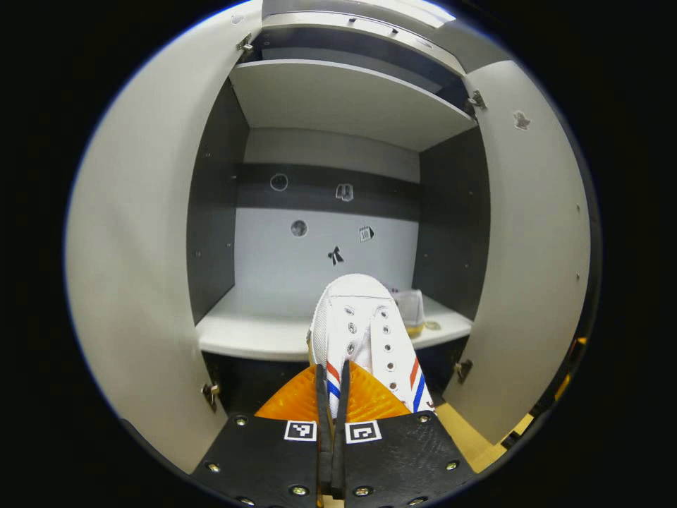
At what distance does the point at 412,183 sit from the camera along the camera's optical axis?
0.642m

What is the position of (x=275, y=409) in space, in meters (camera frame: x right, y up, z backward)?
(-0.026, -0.075, -0.071)

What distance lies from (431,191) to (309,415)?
0.657 meters

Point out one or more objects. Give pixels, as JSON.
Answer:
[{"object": "white shoe", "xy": [361, 324]}, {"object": "shoe cabinet", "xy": [271, 329]}]

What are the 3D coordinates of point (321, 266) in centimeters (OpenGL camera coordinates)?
(-4.5, -3.6, -58.0)

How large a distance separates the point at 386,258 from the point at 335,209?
0.228 m

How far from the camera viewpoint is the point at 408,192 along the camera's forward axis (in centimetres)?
64.4

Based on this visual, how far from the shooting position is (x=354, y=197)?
58.2 centimetres

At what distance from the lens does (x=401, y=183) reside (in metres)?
0.627

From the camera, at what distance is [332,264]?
1.935ft

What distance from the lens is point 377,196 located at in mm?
607

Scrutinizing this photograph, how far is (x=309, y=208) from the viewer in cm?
54.7

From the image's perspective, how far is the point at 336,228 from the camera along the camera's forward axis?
0.576 meters

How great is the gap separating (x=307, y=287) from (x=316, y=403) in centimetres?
50.3

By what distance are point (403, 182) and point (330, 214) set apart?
26.3 cm
